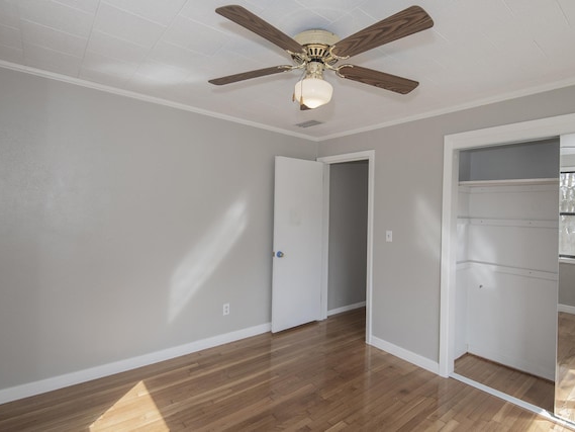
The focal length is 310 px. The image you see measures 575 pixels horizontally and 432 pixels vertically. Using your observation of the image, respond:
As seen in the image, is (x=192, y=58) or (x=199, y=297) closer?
(x=192, y=58)

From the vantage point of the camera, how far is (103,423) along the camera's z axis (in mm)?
2193

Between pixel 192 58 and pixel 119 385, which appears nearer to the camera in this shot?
pixel 192 58

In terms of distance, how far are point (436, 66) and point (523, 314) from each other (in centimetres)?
252

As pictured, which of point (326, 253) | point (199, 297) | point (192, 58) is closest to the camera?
point (192, 58)

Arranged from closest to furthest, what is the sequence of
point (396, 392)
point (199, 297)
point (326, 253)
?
point (396, 392), point (199, 297), point (326, 253)

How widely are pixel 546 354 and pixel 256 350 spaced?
2.77 m

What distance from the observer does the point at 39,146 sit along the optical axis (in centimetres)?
249

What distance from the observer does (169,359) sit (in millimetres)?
3091

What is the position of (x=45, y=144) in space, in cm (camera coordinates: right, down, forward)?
(-191, -57, 251)

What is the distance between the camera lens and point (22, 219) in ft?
7.99

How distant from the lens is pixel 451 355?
2.88m

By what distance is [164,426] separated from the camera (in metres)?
2.17

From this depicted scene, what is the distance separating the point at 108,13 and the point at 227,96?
1221mm

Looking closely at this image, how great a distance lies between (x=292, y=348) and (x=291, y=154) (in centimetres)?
234

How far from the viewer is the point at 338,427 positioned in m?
2.17

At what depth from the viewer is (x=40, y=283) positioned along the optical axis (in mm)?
2495

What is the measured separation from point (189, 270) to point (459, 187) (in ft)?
9.54

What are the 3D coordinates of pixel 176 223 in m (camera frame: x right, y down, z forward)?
(-1.10, 0.07, 3.13)

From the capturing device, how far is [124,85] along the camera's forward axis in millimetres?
2684

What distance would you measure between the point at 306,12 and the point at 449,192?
2073 mm

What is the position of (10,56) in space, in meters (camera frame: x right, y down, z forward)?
(-1.95, -1.12, 2.24)

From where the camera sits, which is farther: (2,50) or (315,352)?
(315,352)
